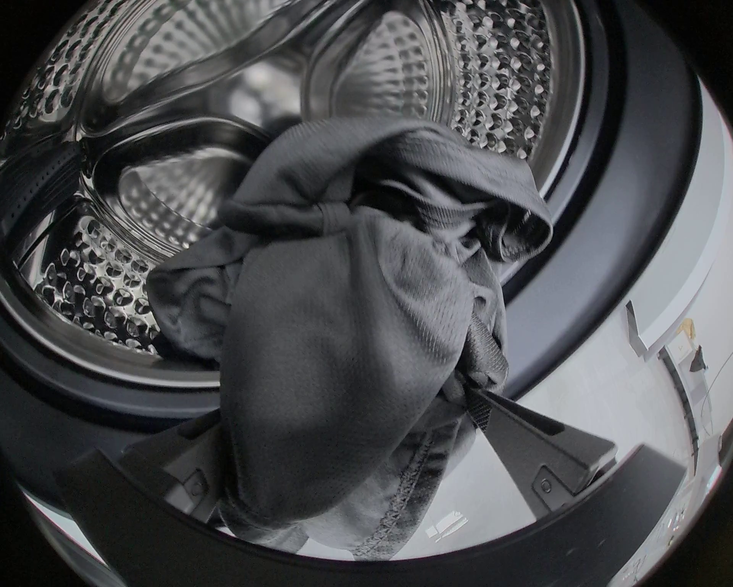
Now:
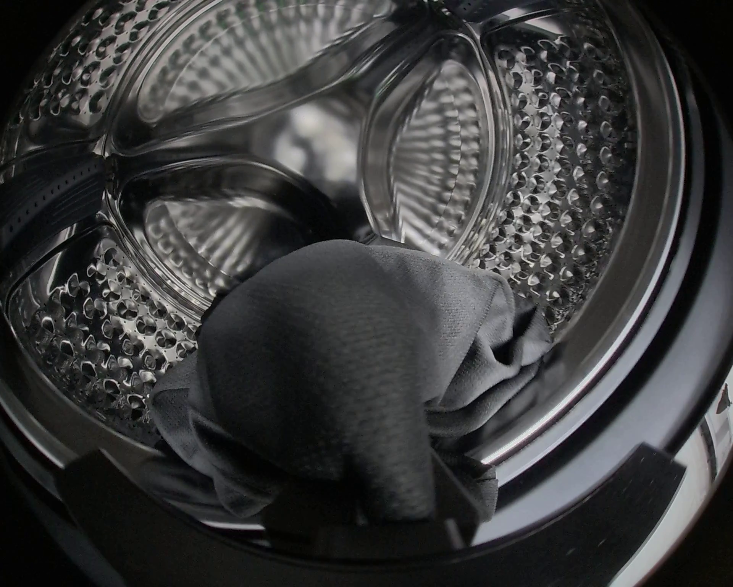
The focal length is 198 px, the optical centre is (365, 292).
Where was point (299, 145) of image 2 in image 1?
[252, 99]
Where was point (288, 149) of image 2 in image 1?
[242, 104]
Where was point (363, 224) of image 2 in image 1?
hidden
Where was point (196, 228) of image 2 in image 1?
[168, 185]
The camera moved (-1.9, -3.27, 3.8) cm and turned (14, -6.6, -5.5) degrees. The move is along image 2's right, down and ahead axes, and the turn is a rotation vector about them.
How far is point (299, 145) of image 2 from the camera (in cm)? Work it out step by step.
Same point in image 1: (252, 99)
Lens distortion: too large to triangulate
Estimated depth ≈ 14.0 cm
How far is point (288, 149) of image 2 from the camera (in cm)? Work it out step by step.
Same point in image 1: (242, 104)
Lens distortion: too large to triangulate
Estimated depth ≈ 14.1 cm
